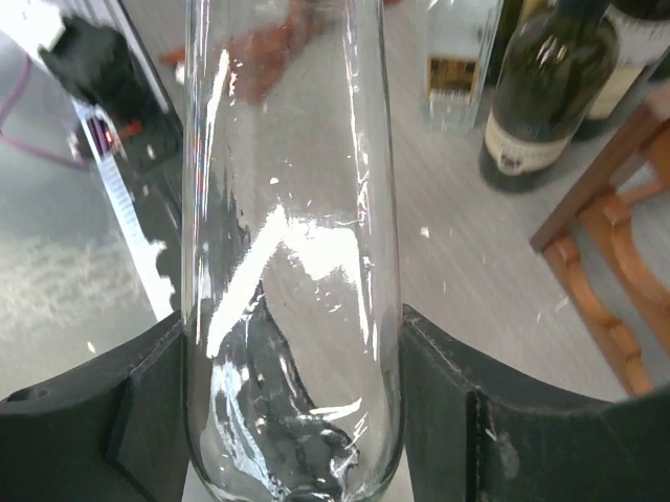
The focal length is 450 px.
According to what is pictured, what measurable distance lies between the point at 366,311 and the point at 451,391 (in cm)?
3.3

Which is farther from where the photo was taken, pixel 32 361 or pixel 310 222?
pixel 32 361

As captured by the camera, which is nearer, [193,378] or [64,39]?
[193,378]

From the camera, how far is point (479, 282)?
48.4 centimetres

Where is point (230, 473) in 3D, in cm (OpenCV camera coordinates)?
(-2.3, 4.8, 9.6)

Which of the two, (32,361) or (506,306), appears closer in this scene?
(506,306)

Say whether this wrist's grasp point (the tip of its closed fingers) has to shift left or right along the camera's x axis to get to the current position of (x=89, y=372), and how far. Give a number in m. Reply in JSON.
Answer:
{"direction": "left", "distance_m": 0.035}

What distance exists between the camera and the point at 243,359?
0.332ft

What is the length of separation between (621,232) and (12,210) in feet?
2.399

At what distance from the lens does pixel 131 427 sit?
2.89 inches

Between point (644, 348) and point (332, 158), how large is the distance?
45.3cm

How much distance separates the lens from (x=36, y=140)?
64.7cm

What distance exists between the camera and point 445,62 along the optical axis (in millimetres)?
415

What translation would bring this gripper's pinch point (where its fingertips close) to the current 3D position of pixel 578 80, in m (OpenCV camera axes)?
(0.179, -0.137, 0.171)

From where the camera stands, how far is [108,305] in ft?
1.813

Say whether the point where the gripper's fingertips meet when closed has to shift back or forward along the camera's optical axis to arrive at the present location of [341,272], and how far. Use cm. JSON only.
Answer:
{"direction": "back", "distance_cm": 4.1}

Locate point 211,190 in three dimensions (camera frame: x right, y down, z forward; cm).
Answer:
(-3.0, -1.5, 10.9)

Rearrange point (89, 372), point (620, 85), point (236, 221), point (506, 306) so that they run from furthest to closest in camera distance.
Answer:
point (506, 306) > point (620, 85) > point (236, 221) > point (89, 372)

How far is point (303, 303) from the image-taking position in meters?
0.105

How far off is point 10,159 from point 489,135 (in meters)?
0.667

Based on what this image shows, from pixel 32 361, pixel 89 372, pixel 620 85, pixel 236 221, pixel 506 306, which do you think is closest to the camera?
pixel 89 372

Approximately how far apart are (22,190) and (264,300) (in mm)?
690

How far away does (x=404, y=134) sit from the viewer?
1.784 feet

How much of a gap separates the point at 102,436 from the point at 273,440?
0.043m

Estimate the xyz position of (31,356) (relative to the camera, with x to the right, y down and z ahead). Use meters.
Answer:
(-0.392, 0.136, 0.555)

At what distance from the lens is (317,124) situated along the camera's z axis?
0.374 ft

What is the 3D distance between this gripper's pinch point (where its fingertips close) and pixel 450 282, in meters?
0.367
